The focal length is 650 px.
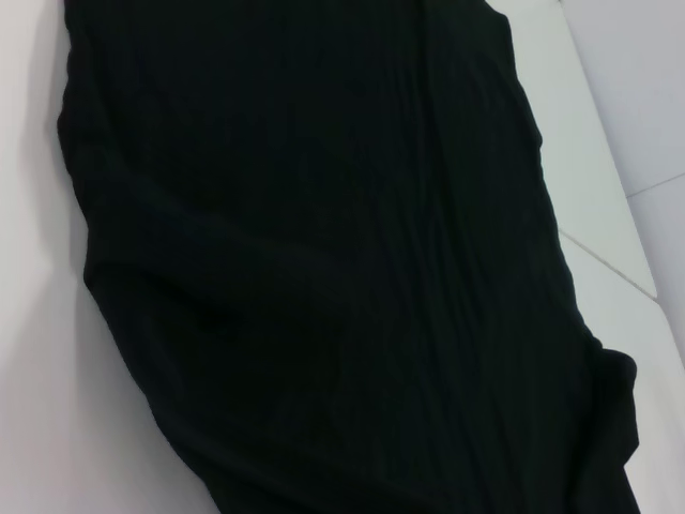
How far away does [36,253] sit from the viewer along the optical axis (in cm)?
20.9

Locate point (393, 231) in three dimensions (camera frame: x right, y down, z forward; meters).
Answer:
(0.035, -0.018, 0.391)

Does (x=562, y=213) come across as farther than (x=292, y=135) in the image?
Yes

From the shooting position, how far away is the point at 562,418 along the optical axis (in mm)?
487

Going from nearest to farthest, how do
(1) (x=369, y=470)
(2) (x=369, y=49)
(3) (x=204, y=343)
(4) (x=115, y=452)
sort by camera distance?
1. (4) (x=115, y=452)
2. (3) (x=204, y=343)
3. (1) (x=369, y=470)
4. (2) (x=369, y=49)

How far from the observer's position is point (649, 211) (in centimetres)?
99.3

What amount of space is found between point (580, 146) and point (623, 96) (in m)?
0.243

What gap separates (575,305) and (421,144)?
9.55 inches

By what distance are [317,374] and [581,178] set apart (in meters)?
0.641

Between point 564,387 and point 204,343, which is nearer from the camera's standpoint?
point 204,343

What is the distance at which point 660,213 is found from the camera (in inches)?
38.65

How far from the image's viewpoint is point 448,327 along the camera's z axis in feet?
1.320

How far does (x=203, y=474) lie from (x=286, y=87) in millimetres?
213

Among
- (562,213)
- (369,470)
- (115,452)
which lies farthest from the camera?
(562,213)

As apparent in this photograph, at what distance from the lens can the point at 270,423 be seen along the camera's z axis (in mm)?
256

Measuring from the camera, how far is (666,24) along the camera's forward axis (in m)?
1.030

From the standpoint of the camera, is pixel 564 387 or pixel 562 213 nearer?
pixel 564 387

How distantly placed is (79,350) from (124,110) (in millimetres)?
100

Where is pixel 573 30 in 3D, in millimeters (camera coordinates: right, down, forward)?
(409, -397, 1131)

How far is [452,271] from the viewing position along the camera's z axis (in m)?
0.434

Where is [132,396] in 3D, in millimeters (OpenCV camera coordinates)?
(-67, 45, 217)

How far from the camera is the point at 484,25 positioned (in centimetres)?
69.3

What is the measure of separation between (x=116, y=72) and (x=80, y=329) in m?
0.109
